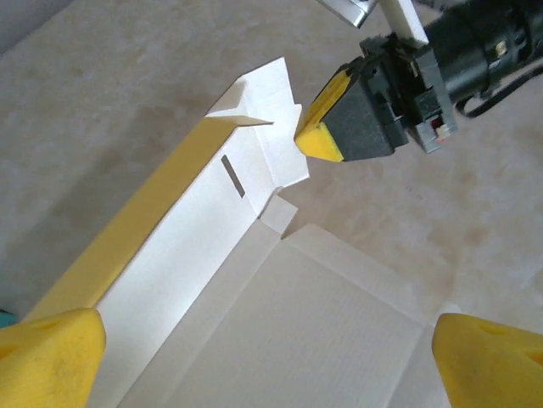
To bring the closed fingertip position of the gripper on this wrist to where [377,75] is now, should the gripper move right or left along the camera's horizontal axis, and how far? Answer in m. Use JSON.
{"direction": "right", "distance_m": 0.071}

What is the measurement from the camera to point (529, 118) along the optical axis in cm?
41.6

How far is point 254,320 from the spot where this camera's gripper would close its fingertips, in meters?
0.199

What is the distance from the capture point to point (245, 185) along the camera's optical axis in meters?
0.271

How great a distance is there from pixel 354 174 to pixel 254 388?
22.5 centimetres

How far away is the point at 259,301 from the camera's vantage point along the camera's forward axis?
290 mm

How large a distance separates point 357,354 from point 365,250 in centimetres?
9.4

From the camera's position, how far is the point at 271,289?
0.969 feet

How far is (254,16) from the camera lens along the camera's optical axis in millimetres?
447

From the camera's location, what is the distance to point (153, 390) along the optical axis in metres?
0.253

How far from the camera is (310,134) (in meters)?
0.241

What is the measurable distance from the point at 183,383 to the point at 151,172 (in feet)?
0.636

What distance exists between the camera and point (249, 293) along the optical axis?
29.2 centimetres

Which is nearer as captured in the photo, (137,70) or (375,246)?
(375,246)

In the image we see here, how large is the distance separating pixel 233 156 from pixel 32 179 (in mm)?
215

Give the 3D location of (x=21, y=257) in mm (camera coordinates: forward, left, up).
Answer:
(285, 211, -44)

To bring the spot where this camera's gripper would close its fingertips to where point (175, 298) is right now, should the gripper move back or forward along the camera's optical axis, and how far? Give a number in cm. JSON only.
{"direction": "forward", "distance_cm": 15.6}

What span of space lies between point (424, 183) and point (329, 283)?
15.8 cm

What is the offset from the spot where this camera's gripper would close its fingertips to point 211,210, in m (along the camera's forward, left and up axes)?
(0.148, 0.040, 0.032)

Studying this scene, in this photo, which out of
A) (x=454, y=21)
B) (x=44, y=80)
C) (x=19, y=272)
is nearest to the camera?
(x=454, y=21)

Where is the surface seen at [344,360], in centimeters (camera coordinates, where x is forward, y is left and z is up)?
(27.6, -6.5, -12.8)

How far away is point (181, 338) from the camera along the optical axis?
0.271 m

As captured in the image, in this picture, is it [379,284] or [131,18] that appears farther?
[131,18]

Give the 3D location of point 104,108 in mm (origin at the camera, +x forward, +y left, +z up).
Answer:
(359, 175, 106)

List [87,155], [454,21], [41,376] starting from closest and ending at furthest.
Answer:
[41,376], [454,21], [87,155]

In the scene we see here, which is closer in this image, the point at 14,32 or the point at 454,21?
the point at 454,21

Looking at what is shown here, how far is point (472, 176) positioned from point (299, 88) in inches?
8.68
